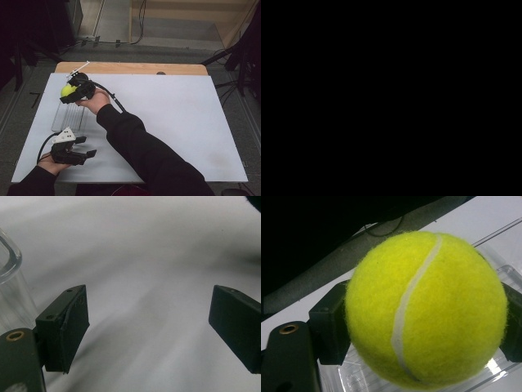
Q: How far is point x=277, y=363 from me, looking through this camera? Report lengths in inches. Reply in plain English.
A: Looks like 2.3 in.
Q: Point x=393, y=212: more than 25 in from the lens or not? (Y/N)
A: Y
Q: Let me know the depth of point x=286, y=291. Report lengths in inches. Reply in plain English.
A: Close to 44.9 in.
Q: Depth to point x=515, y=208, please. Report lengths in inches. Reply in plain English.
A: Approximately 9.9 in.
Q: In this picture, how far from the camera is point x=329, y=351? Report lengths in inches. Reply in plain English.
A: 3.0 in.
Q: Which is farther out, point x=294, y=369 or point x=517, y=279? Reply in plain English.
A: The more distant is point x=517, y=279.
